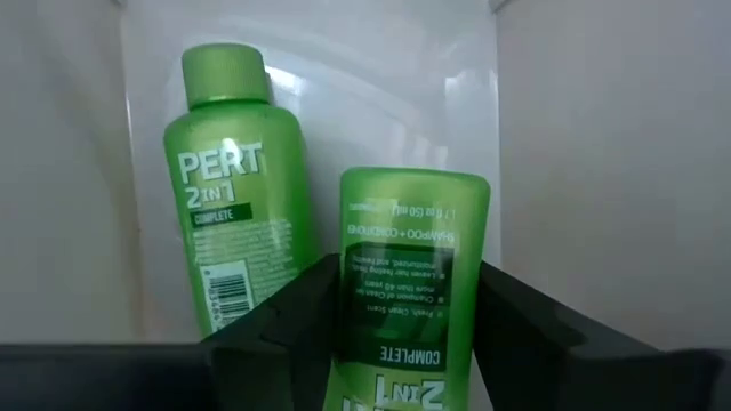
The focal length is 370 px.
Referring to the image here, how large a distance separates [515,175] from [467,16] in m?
0.058

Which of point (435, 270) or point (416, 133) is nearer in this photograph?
point (435, 270)

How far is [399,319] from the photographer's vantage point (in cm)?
8.1

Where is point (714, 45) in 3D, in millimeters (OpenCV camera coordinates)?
(61, -29, 65)

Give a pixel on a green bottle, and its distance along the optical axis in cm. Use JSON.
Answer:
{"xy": [408, 284], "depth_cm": 8.1}

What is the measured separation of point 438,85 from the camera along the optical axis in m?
0.129

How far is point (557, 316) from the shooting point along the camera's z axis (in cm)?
6.8

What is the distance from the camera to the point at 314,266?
95mm

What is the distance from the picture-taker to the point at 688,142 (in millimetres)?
69

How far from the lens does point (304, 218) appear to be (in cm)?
10.6

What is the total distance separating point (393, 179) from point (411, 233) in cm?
1.3

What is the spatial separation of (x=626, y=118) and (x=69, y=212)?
0.451 ft

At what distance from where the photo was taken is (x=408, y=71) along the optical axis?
5.03 inches

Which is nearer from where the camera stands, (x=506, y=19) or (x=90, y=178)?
(x=90, y=178)

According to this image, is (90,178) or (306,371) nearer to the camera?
(306,371)

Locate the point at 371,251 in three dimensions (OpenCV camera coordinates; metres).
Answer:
(0.001, 0.010, 0.083)

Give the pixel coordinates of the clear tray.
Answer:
(572,136)

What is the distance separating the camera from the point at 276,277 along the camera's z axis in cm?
10.1

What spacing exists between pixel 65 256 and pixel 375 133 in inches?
3.73
